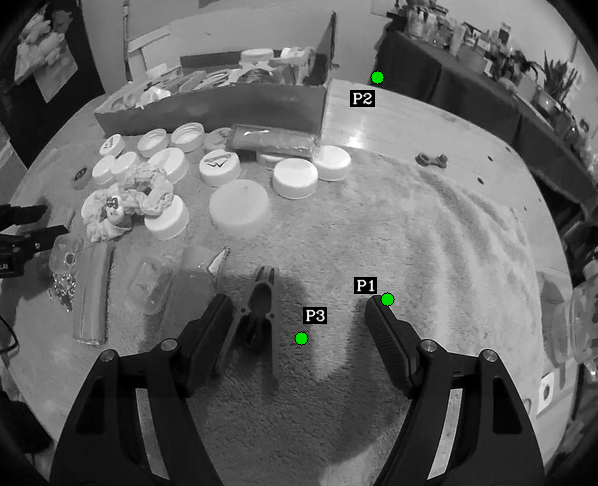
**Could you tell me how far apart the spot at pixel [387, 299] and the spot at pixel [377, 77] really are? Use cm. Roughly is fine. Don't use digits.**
one hundred fifteen centimetres

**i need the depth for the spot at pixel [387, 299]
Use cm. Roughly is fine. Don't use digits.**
twelve centimetres

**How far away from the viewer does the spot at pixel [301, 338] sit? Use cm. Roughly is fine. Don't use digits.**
eleven centimetres

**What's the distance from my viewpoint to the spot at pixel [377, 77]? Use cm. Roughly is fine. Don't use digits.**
eighty-seven centimetres

